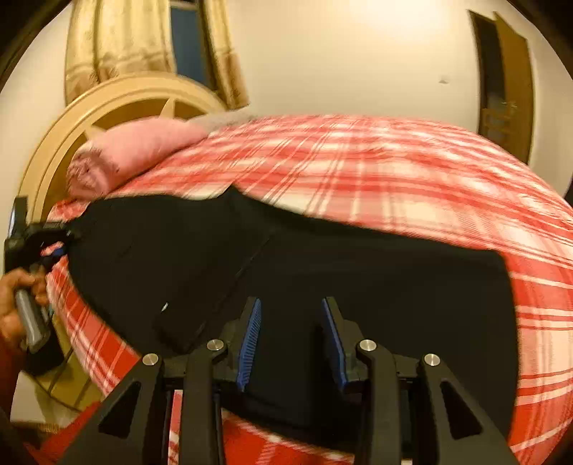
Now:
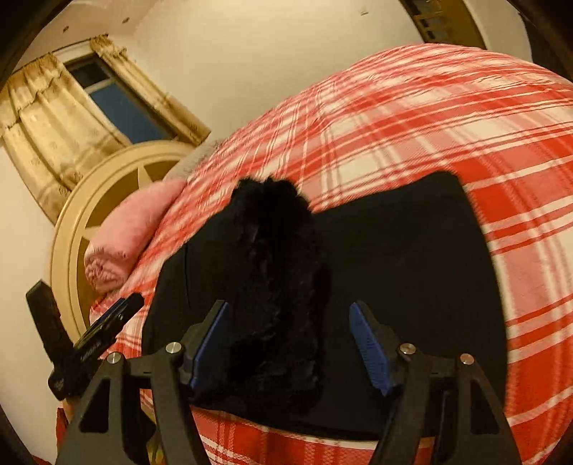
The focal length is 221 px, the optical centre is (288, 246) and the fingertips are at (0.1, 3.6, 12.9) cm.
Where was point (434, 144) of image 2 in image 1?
[485, 227]
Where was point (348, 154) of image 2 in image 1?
[409, 195]
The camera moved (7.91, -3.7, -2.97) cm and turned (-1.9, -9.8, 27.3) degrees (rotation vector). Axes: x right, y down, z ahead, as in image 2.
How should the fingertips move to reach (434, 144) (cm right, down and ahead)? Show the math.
Match in image 1: (485, 227)
Lens distortion: too large to triangulate
Depth ≈ 17.9 cm
Right of the camera ≈ 15.6 cm
Down from the camera ≈ -10.9 cm
From the fingertips = (right, down, depth) − fingertips = (15.6, -10.9, 17.9) − (0.1, 3.6, 12.9) = (15.5, -14.5, 5.0) cm
Would closing now pinch that exact spot? no
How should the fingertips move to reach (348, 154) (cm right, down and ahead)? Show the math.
Match in image 1: (409, 195)
Lens distortion: too large to triangulate
Depth ≈ 26.8 cm
Right of the camera ≈ 7.9 cm
Down from the camera ≈ -12.2 cm
From the fingertips = (right, down, depth) − fingertips = (7.9, -12.2, 26.8) − (0.1, 3.6, 12.9) = (7.8, -15.8, 13.9) cm
Would closing now pinch that exact spot? no
